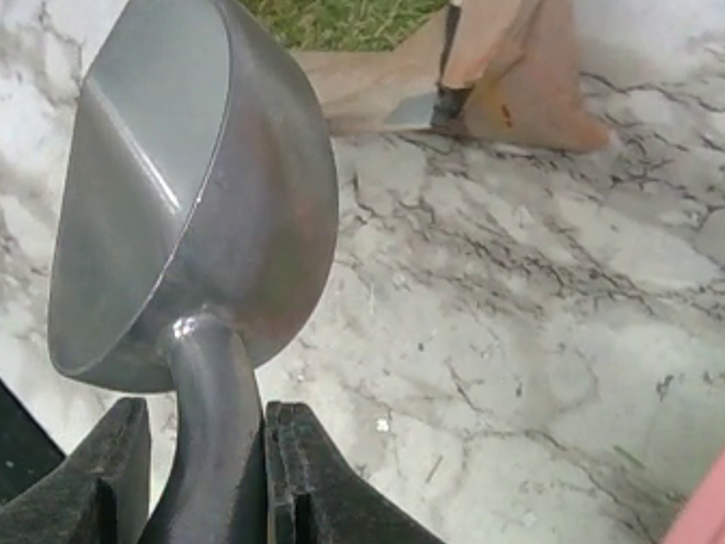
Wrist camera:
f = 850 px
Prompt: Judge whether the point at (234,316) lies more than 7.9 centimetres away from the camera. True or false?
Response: true

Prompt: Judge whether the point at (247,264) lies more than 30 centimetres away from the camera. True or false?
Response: false

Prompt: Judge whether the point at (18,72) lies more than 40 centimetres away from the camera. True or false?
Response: true

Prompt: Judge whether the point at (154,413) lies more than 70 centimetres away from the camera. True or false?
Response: false

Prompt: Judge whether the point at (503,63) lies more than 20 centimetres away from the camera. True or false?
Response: true

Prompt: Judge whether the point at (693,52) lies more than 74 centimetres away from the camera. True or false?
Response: false

